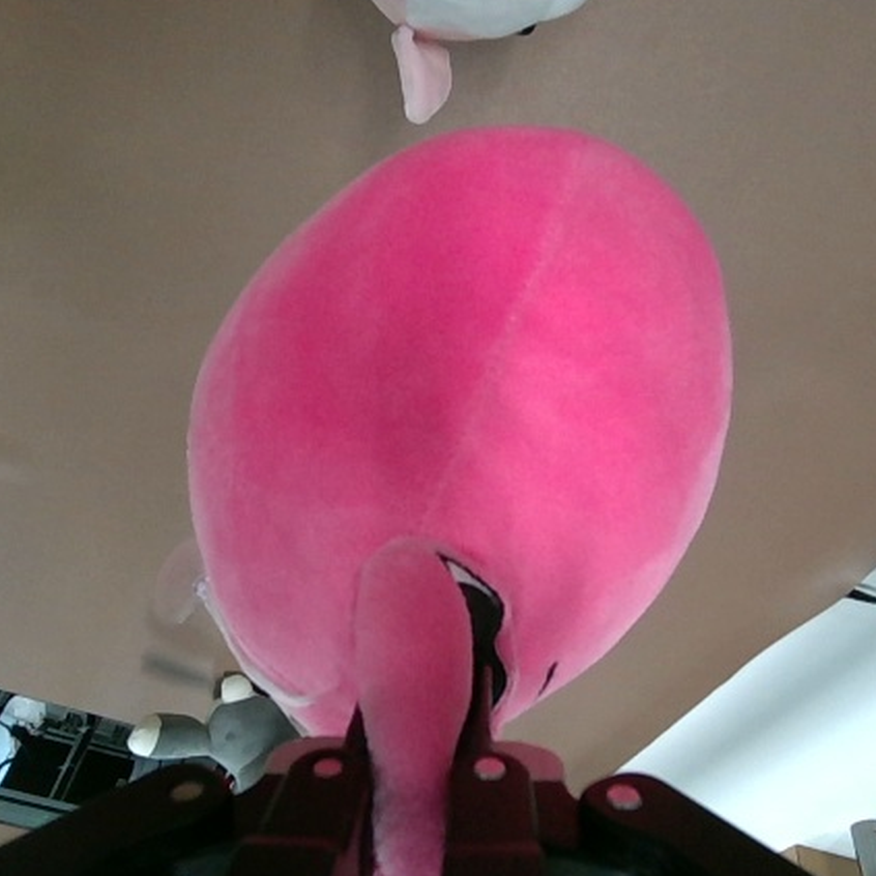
The pink toy near 464,386 measures twelve centimetres across.
